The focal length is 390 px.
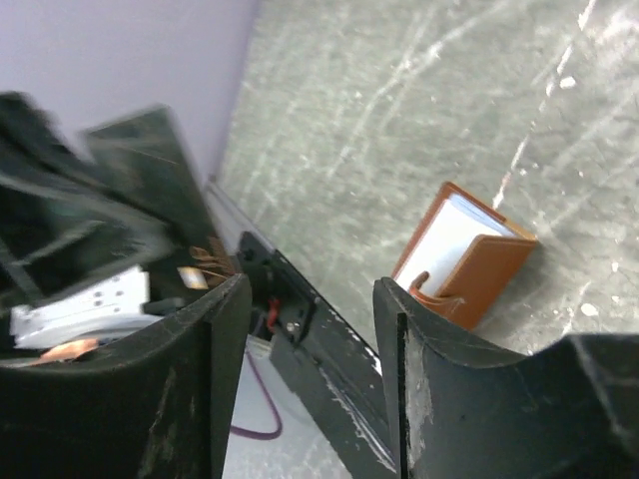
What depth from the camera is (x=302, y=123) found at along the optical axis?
19.25 inches

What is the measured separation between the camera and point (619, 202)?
0.220m

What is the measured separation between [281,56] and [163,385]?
1.798 ft

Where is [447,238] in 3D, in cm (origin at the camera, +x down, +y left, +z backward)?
(0.1, -9.4, -30.6)

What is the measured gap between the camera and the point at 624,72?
0.222 m

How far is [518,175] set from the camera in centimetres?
26.7

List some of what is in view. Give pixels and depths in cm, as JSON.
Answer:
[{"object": "brown card holder", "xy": [464, 255], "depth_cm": 23.3}]

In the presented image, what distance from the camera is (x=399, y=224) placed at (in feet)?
1.151

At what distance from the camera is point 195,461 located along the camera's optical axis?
8.6 cm

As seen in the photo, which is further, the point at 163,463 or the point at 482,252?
the point at 482,252

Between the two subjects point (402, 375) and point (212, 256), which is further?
point (212, 256)

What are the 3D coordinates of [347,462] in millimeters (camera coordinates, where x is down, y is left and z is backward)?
(218, -20, -376)

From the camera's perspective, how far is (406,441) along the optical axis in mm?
88

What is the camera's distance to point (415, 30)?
0.349 m

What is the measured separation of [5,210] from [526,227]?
29.2 centimetres

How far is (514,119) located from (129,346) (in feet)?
0.907

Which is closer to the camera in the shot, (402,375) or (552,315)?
(402,375)
